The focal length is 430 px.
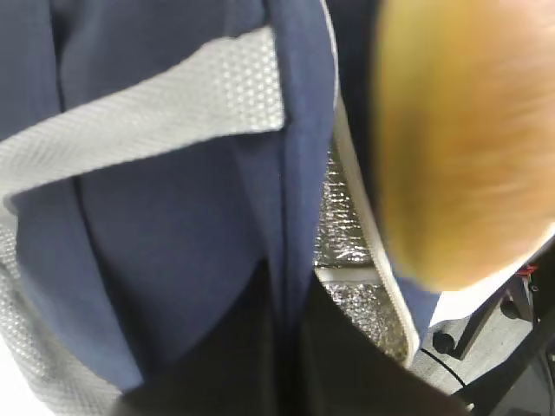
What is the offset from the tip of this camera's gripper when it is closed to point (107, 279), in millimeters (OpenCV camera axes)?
(-59, -3, 23)

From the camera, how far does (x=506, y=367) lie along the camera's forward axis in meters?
0.559

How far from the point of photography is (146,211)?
0.434 feet

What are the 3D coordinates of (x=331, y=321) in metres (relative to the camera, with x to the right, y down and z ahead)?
(0.011, 0.025, 0.085)

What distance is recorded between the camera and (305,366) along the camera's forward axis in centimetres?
7.2

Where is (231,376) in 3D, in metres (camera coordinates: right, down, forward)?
(-0.007, 0.027, 0.064)

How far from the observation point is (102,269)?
14.3cm

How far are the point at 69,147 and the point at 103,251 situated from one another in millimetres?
39

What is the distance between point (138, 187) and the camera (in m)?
0.129

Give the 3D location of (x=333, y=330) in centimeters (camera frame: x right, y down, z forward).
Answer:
(1.1, 2.6, 8.2)

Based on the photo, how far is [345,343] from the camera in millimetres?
77

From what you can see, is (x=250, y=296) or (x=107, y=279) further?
(x=107, y=279)

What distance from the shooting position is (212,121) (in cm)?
10.5

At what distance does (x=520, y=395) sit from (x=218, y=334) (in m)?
0.603

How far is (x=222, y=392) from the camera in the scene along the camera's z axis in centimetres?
5.9

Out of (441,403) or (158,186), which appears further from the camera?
(158,186)

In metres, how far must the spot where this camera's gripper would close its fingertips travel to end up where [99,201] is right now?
0.066

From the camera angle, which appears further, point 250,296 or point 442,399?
point 250,296

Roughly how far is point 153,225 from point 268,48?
0.222ft

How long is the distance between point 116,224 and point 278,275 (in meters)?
0.061

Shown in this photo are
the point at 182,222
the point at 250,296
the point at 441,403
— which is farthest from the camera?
the point at 182,222

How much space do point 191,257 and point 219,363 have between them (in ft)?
0.228

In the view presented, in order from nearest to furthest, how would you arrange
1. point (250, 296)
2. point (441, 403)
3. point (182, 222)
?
point (441, 403), point (250, 296), point (182, 222)

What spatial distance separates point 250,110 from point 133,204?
54mm

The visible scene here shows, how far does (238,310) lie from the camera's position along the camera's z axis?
0.290ft
